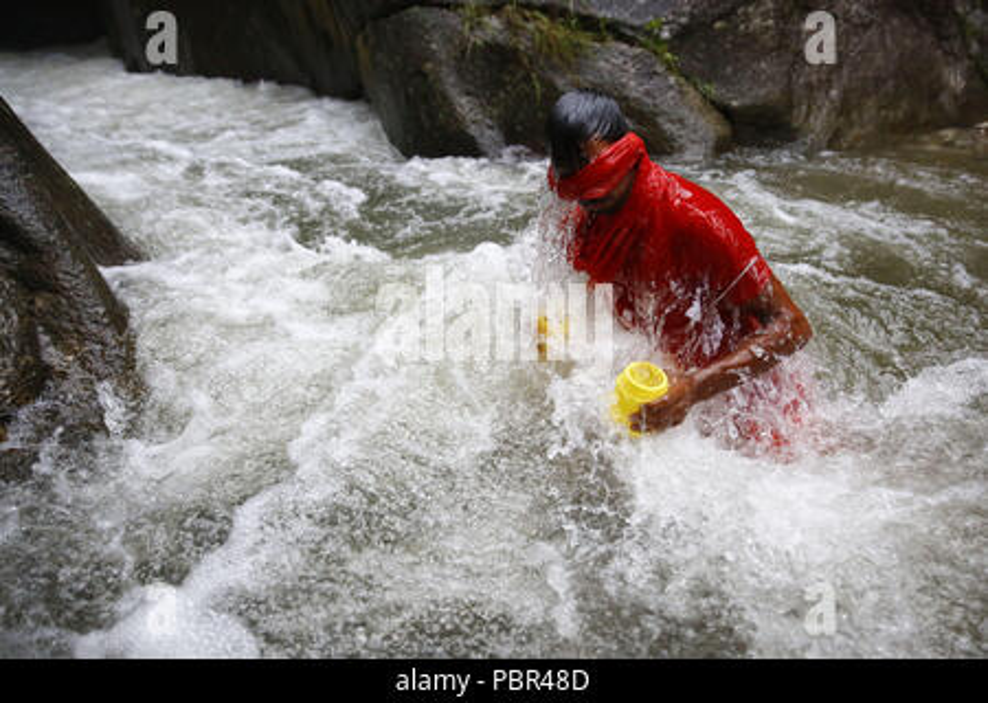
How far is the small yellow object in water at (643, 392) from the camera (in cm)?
202.7
